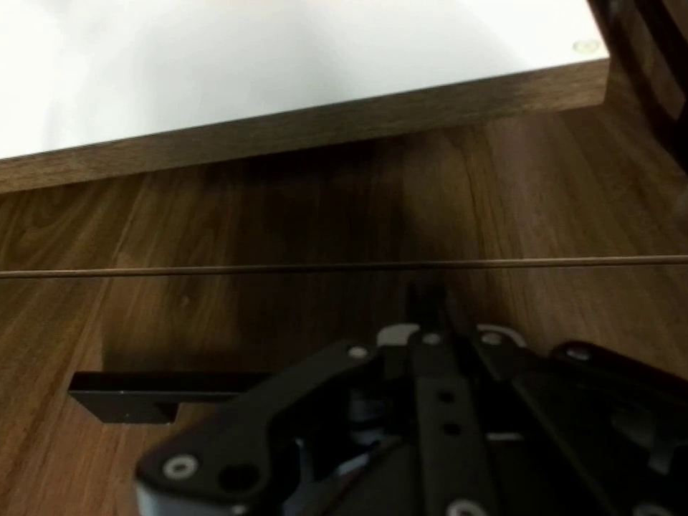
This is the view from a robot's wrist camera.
The estimated depth of the door seen at (244, 135) from the camera is 209mm.
From the lens, point (67, 409) is about 240mm away.
The 3D distance between point (486, 211) and the door seen at (244, 135) comes to 138mm.
The range from the camera to point (287, 28) is 240mm.
